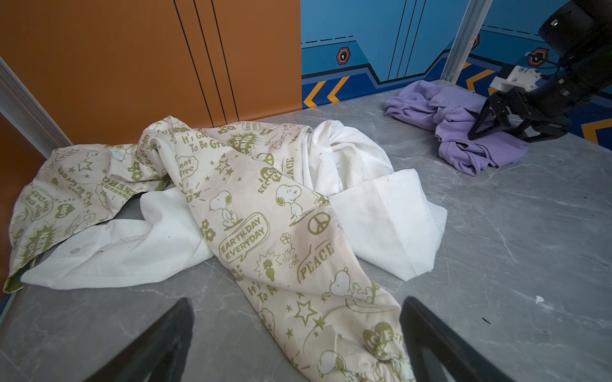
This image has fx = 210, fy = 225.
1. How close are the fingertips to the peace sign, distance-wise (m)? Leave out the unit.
0.160
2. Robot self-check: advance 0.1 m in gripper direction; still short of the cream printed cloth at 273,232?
Yes.
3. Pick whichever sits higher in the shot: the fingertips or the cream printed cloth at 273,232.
The cream printed cloth at 273,232.
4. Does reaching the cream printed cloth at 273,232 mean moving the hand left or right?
left
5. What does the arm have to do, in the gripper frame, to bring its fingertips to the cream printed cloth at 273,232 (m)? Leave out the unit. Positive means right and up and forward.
-0.032, -0.085, 0.162
